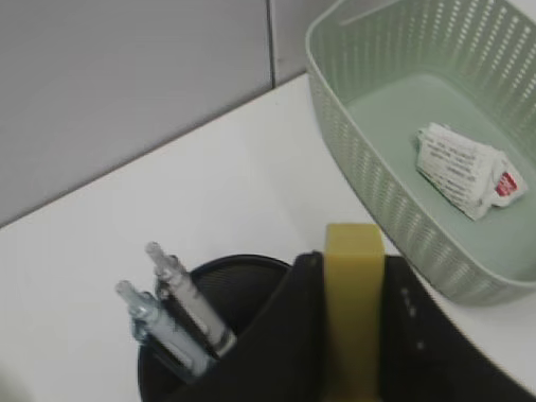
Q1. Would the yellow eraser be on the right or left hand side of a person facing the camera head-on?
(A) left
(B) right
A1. (A)

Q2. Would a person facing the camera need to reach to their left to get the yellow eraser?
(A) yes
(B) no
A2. (A)

